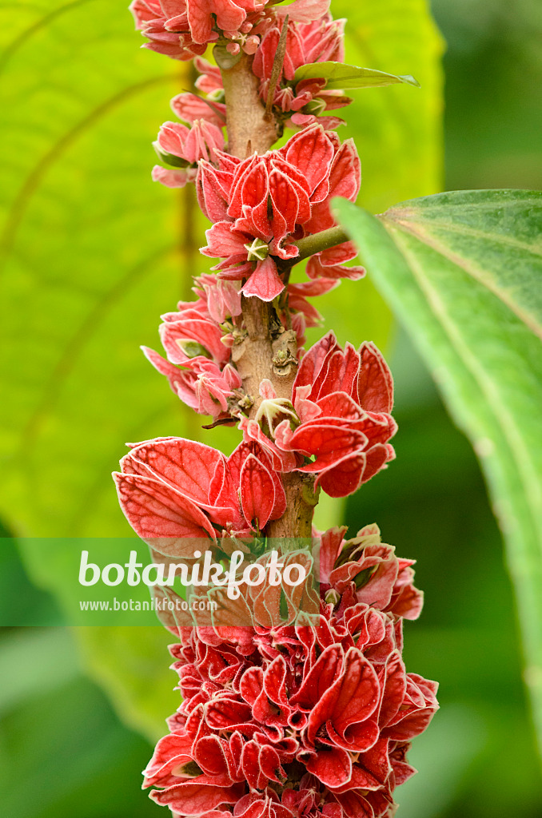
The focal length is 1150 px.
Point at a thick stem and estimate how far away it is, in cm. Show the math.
Pixel: (258, 310)
Edge pixels: (238, 61), (291, 536)
Size in the image = sqrt((291 - 238)^2 + (536 - 61)^2) = 478 px
Physical size ≈ 9.7 cm
Depth = focal length * physical size / size in the image = 1150 * 9.7 / 478 = 23.3 cm
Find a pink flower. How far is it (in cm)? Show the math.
Pixel: (197, 491)
Edge pixels: (117, 491), (283, 490)
Size in the image = sqrt((283 - 117)^2 + (491 - 490)^2) = 166 px
Physical size ≈ 3.2 cm
Depth = focal length * physical size / size in the image = 1150 * 3.2 / 166 = 22.2 cm
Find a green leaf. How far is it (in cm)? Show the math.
Pixel: (348, 75)
Edge pixels: (296, 72), (419, 83)
Size in the image = sqrt((419 - 296)^2 + (83 - 72)^2) = 123 px
Physical size ≈ 2.5 cm
Depth = focal length * physical size / size in the image = 1150 * 2.5 / 123 = 23.4 cm
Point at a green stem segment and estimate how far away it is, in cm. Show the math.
Pixel: (319, 242)
Edge pixels: (292, 260), (345, 232)
Size in the image = sqrt((345 - 292)^2 + (260 - 232)^2) = 60 px
Physical size ≈ 1.2 cm
Depth = focal length * physical size / size in the image = 1150 * 1.2 / 60 = 23.0 cm
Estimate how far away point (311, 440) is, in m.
0.216
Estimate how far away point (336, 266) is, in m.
0.247
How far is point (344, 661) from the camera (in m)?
0.211
